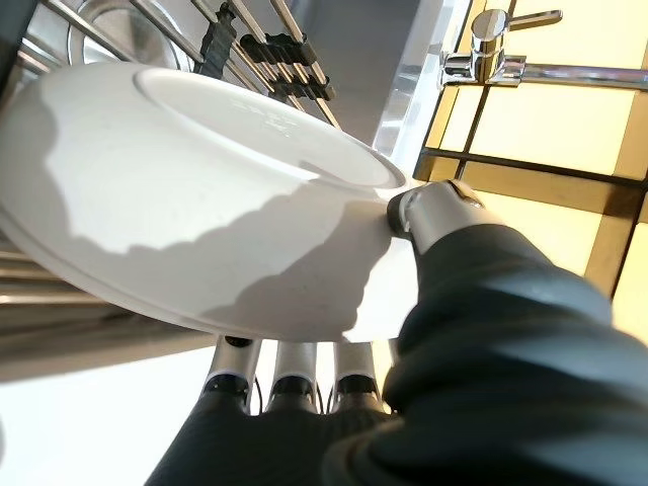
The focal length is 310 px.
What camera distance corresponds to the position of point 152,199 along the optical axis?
3.46 inches

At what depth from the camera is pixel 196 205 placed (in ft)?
0.293

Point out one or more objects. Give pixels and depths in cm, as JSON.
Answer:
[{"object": "plate", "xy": [182, 204], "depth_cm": 8.9}]

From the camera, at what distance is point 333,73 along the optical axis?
47.3cm
